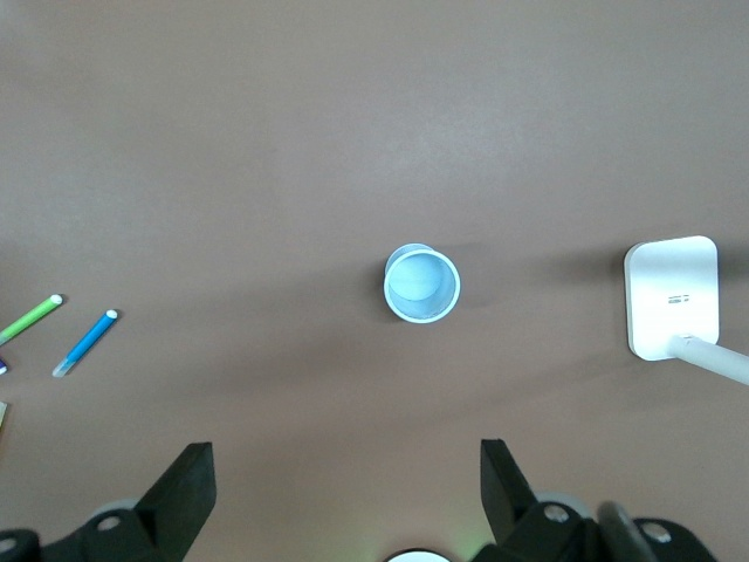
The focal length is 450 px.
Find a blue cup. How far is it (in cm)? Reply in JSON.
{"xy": [423, 280], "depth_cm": 62.4}
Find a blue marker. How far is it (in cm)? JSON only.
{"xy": [100, 328], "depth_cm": 64.0}
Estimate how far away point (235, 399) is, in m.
0.67
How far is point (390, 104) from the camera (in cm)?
59.5
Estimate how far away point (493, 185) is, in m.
0.61
